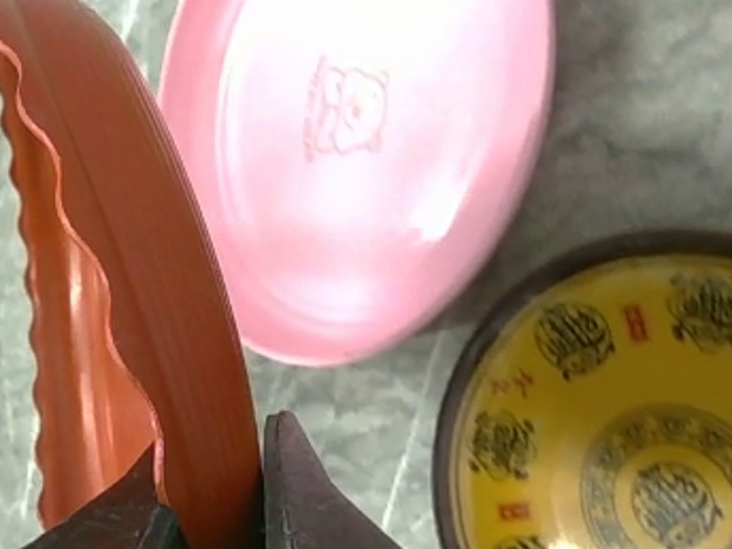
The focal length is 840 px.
In this photo, of pixel x=233, y=424 and pixel x=264, y=213, the more distant one is pixel x=264, y=213.
Relative to the camera, pixel x=137, y=530 sits at a depth of 0.086 m.
The camera's distance to pixel x=15, y=205 comes out to 0.545 m.
From where the picture was taken, pixel x=152, y=233 is about 0.106 m away.
Measured from the camera, pixel x=313, y=11 is 0.348 m away.
Measured in 3D, the distance from pixel x=233, y=424 to pixel x=137, y=530 is 0.024 m.
Pixel x=92, y=420 appears at a camera distance of 0.189 m.
